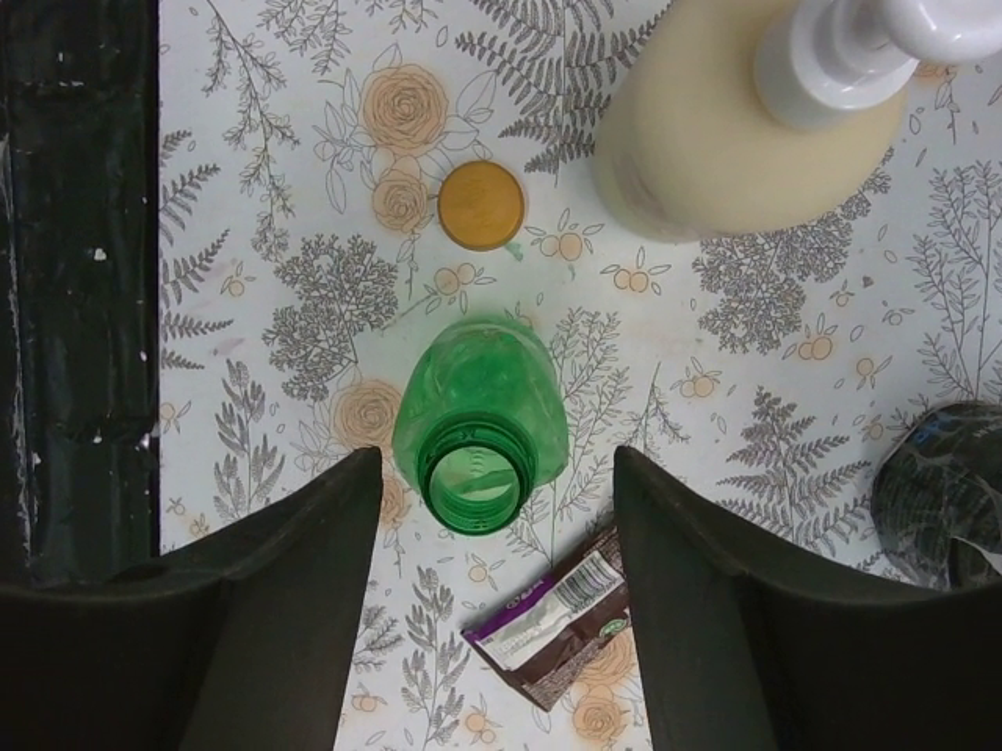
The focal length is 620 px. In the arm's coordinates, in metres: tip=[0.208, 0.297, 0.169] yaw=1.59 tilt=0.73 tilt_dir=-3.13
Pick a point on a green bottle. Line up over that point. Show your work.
Green bottle: at (478, 423)
Where the gripper would land: (495, 459)
Gap right in the image ≈ -0.005 m
Gap up in the image ≈ 0.007 m
Image right, in the arm's axes = (cos(yaw), sin(yaw)) = (cos(1.59), sin(1.59)) = (-0.019, 1.000)
Image up, in the arm's axes = (-sin(yaw), cos(yaw)) = (-1.000, -0.019)
Move = gap right × image right + gap up × image up = -0.005 × (-0.019, 1.000) + 0.007 × (-1.000, -0.019) = (-0.007, -0.005) m
New position = tip + move = (0.208, 0.297) + (-0.007, -0.005) = (0.201, 0.292) m
Distance to move = √((-0.007)² + (-0.005)²) = 0.009 m
Lined up to begin with (within 0.02 m)? 0.009 < 0.02, so yes
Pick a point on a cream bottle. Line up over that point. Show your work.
Cream bottle: at (736, 141)
Where the gripper would land: (495, 459)
Gap right in the image ≈ 0.065 m
Gap up in the image ≈ 0.081 m
Image right, in the arm's axes = (cos(yaw), sin(yaw)) = (cos(1.59), sin(1.59)) = (-0.019, 1.000)
Image up, in the arm's axes = (-sin(yaw), cos(yaw)) = (-1.000, -0.019)
Move = gap right × image right + gap up × image up = 0.065 × (-0.019, 1.000) + 0.081 × (-1.000, -0.019) = (-0.082, 0.063) m
New position = tip + move = (0.208, 0.297) + (-0.082, 0.063) = (0.126, 0.360) m
Distance to move = √((-0.082)² + 0.063²) = 0.103 m
Lined up to begin with (within 0.02 m)? 0.103 ≥ 0.02, so no
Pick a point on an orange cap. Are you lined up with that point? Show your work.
Orange cap: at (479, 205)
Where the gripper would land: (495, 459)
Gap right in the image ≈ -0.008 m
Gap up in the image ≈ 0.079 m
Image right, in the arm's axes = (cos(yaw), sin(yaw)) = (cos(1.59), sin(1.59)) = (-0.019, 1.000)
Image up, in the arm's axes = (-sin(yaw), cos(yaw)) = (-1.000, -0.019)
Move = gap right × image right + gap up × image up = -0.008 × (-0.019, 1.000) + 0.079 × (-1.000, -0.019) = (-0.079, -0.010) m
New position = tip + move = (0.208, 0.297) + (-0.079, -0.010) = (0.129, 0.287) m
Distance to move = √((-0.079)² + (-0.010)²) = 0.080 m
Lined up (within 0.02 m)? 0.080 ≥ 0.02, so no
